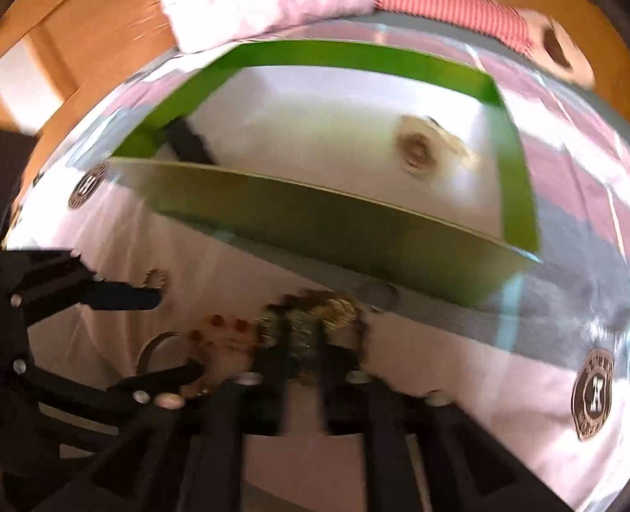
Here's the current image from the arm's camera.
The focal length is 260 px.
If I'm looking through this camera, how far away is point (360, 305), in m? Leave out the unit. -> 0.151
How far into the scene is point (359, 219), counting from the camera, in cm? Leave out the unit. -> 11.1
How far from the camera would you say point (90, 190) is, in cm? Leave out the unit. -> 24.1
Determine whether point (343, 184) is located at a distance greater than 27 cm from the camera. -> no
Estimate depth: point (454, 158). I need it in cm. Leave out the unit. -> 16.8
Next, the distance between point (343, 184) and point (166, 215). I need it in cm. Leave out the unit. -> 15.2
